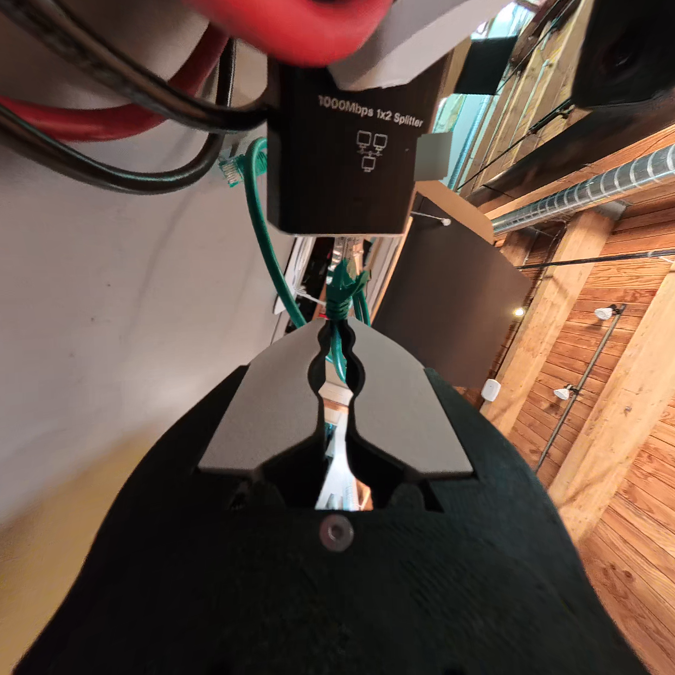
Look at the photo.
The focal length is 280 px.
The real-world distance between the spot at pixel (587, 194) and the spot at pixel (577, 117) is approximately 2.439m.
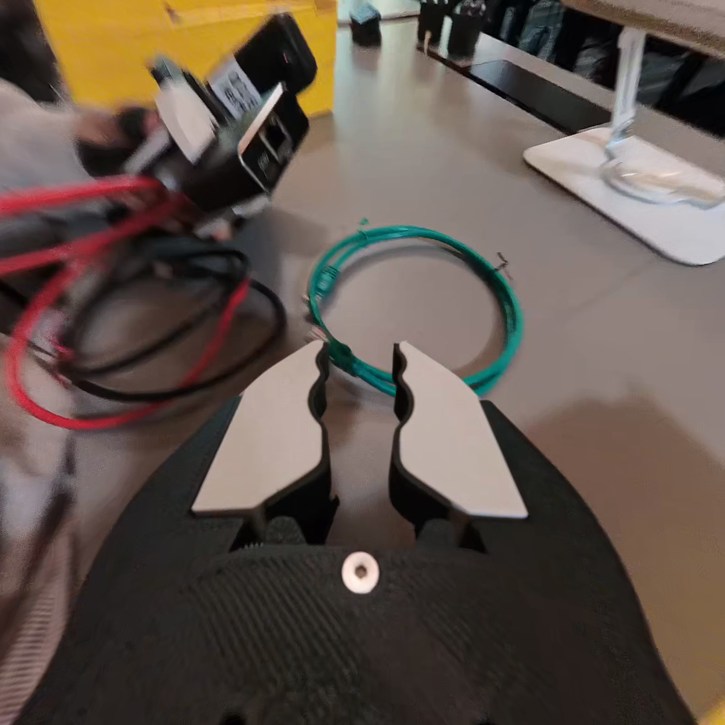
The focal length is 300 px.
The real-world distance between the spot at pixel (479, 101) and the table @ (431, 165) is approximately 0.205m.
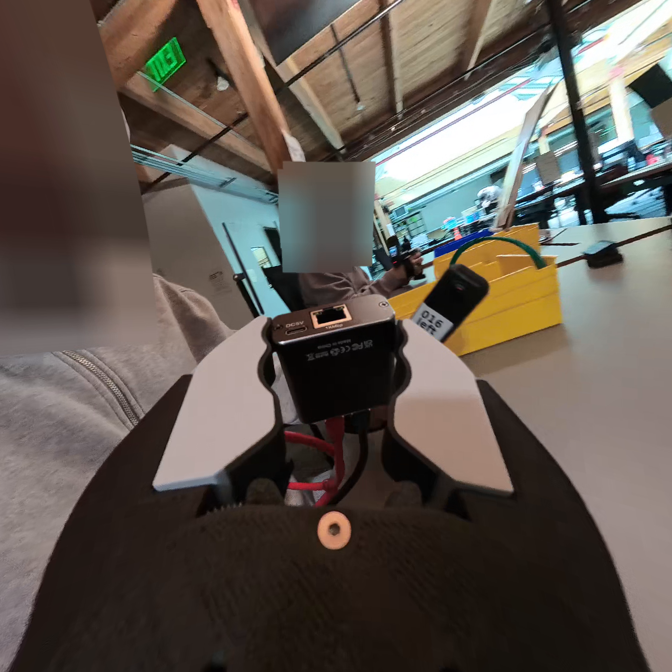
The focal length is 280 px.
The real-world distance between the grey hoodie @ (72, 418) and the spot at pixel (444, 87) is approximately 6.839m.
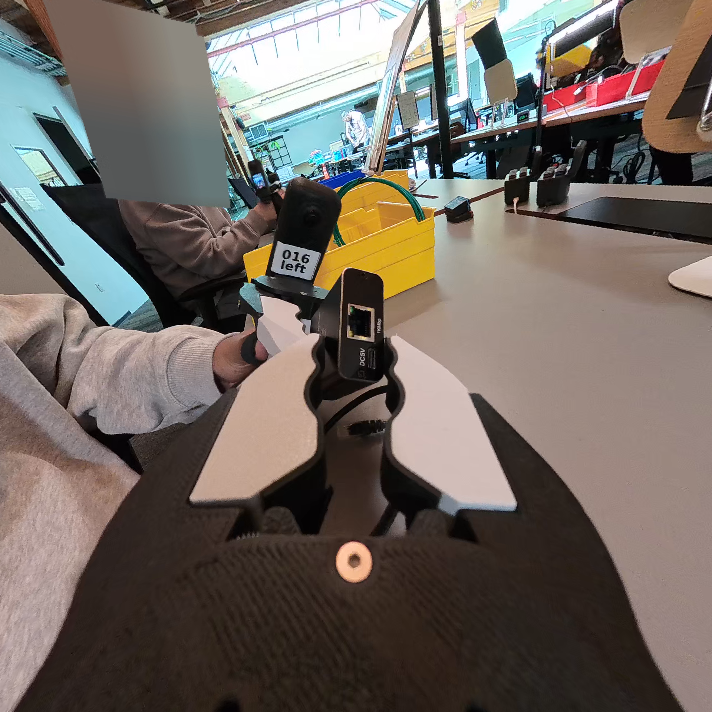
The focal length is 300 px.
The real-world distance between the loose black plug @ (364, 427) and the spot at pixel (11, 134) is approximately 5.351m.
